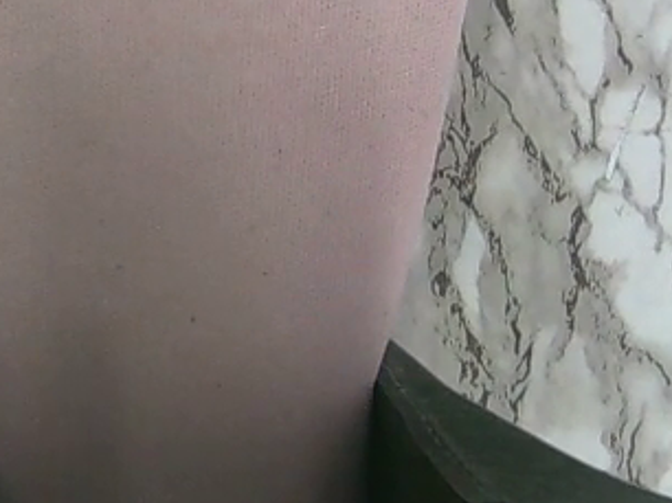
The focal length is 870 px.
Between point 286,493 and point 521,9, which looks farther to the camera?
point 521,9

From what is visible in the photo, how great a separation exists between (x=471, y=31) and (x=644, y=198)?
4.7 cm

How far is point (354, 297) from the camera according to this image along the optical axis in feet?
0.353

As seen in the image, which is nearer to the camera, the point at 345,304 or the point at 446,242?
the point at 345,304

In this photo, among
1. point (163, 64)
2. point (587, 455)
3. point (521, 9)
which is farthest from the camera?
point (587, 455)

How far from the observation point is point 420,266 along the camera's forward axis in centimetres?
17.0

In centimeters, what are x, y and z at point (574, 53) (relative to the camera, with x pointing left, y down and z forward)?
(-4.3, -3.6, 16.6)

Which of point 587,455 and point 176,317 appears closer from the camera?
point 176,317

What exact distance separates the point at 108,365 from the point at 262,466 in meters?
0.023

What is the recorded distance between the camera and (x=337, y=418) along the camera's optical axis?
0.365 feet

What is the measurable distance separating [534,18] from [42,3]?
10.0 centimetres

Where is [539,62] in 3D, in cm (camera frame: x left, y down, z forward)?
(-3.7, -3.5, 16.5)

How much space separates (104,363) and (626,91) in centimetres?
11.3

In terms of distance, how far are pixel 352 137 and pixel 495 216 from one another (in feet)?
0.242

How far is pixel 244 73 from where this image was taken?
3.80 inches

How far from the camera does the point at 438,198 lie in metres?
0.167

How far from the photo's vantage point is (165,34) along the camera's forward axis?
94mm

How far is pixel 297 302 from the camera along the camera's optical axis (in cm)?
10.5

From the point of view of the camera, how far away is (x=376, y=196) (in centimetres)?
10.5

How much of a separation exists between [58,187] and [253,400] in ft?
0.116

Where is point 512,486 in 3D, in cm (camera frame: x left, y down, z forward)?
(-1.6, 2.1, 8.2)

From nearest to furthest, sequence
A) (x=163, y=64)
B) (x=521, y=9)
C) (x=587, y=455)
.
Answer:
(x=163, y=64) < (x=521, y=9) < (x=587, y=455)

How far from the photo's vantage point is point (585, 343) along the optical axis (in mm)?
178
